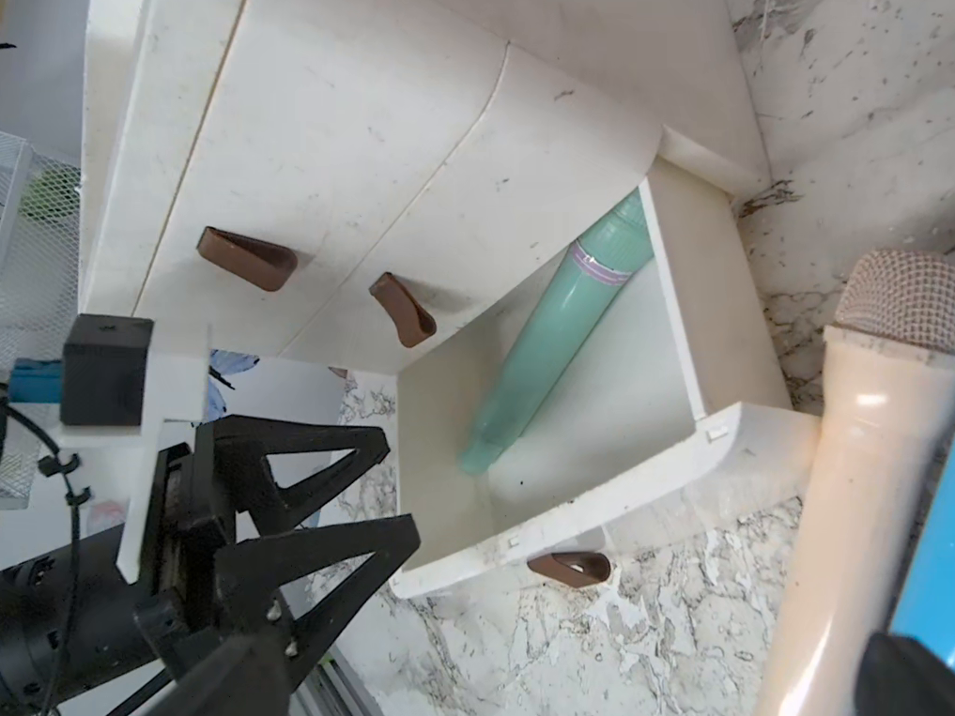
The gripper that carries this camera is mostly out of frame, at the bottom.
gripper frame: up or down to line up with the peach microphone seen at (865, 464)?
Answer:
down
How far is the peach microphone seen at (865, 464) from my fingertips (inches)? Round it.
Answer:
6 inches
